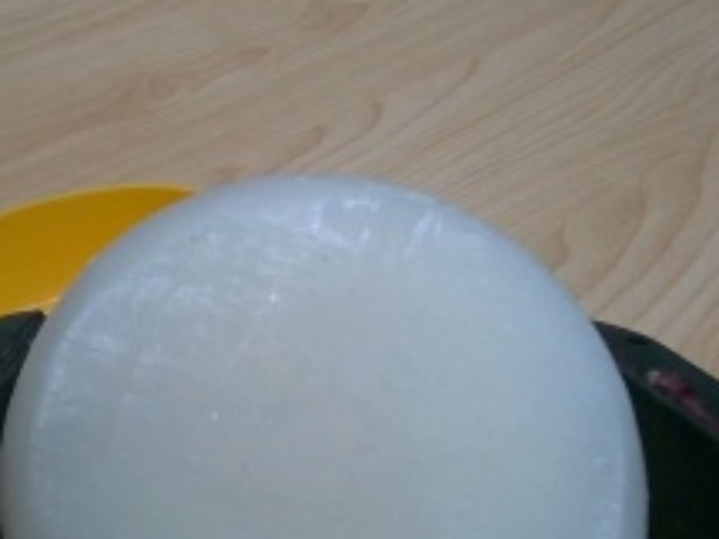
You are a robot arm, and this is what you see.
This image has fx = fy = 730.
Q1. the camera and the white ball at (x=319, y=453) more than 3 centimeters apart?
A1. yes

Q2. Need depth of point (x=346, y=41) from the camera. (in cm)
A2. 37 centimeters

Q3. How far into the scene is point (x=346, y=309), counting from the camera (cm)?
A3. 7 centimeters

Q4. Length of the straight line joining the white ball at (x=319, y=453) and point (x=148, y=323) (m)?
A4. 0.02 meters

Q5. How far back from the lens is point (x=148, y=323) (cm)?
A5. 7 centimeters

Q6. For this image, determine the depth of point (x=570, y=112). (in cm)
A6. 37 centimeters

